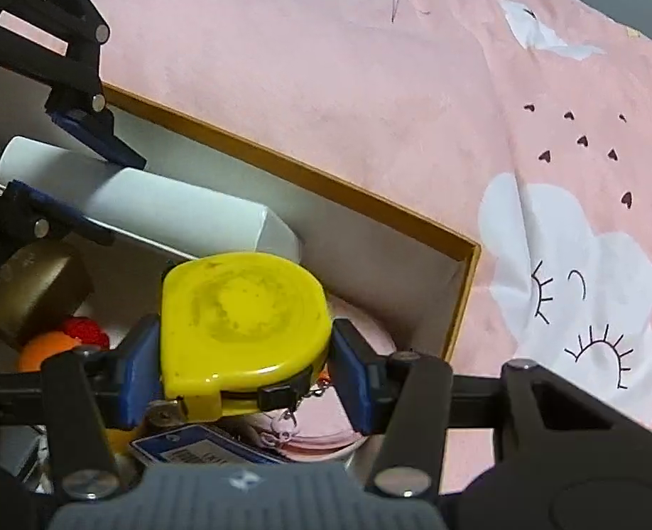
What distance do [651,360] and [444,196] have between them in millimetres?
190

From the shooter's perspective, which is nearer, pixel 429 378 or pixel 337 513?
pixel 337 513

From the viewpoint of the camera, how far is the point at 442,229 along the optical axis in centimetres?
20.8

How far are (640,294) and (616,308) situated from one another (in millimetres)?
31

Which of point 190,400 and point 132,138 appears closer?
point 190,400

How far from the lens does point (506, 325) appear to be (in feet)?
0.948

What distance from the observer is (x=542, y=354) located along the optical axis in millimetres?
293

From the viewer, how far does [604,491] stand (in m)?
0.056

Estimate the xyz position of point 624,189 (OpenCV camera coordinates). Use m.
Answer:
(0.243, -0.054, 0.373)

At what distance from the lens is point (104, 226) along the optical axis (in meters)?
0.215

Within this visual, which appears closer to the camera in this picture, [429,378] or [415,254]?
[429,378]

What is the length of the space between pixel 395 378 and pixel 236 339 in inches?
1.59

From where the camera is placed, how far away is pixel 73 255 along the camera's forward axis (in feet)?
0.811

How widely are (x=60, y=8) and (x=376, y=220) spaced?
15.1cm

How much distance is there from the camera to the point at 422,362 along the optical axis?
0.101 meters

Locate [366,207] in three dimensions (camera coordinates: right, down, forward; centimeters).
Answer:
(1.7, -2.4, 22.0)

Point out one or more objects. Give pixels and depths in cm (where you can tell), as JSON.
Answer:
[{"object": "yellow tape measure", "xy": [247, 318], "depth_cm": 12.8}, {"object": "gold block", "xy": [30, 293], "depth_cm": 23.3}, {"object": "cardboard box", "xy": [460, 293]}, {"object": "pink bedspread", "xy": [471, 66]}]

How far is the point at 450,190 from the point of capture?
32.7 cm
